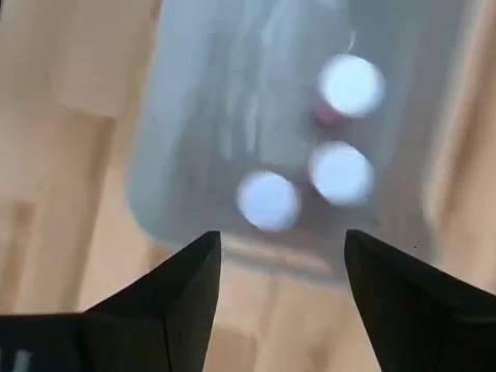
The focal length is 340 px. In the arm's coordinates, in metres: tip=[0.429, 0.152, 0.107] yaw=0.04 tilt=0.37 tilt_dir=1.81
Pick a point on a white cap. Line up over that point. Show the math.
White cap: at (268, 197)
Going straight down, the gripper lands at: (287, 225)
Offset right in the image ≈ -0.010 m
Offset up in the image ≈ 0.012 m
Image right, in the arm's axes = (cos(yaw), sin(yaw)) = (cos(0.04), sin(0.04)) = (0.999, 0.040)
Image up, in the arm's axes = (-sin(yaw), cos(yaw)) = (-0.040, 0.999)
Move = offset right × image right + offset up × image up = -0.010 × (0.999, 0.040) + 0.012 × (-0.040, 0.999) = (-0.010, 0.012) m
Target = tip + move = (0.429, 0.152) + (-0.010, 0.012) = (0.419, 0.164) m
Distance to move = √((-0.010)² + 0.012²) = 0.016 m
Lined up already (within 0.02 m)? 0.016 < 0.02, so yes
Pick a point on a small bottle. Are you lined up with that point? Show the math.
Small bottle: at (350, 81)
Going straight down, the gripper lands at: (287, 225)
Offset right in the image ≈ 0.028 m
Offset up in the image ≈ 0.065 m
Image right, in the arm's axes = (cos(yaw), sin(yaw)) = (cos(0.04), sin(0.04)) = (0.999, 0.040)
Image up, in the arm's axes = (-sin(yaw), cos(yaw)) = (-0.040, 0.999)
Move = offset right × image right + offset up × image up = 0.028 × (0.999, 0.040) + 0.065 × (-0.040, 0.999) = (0.025, 0.066) m
Target = tip + move = (0.429, 0.152) + (0.025, 0.066) = (0.454, 0.218) m
Distance to move = √(0.025² + 0.066²) = 0.071 m
Lined up (within 0.02 m)? 0.071 ≥ 0.02, so no
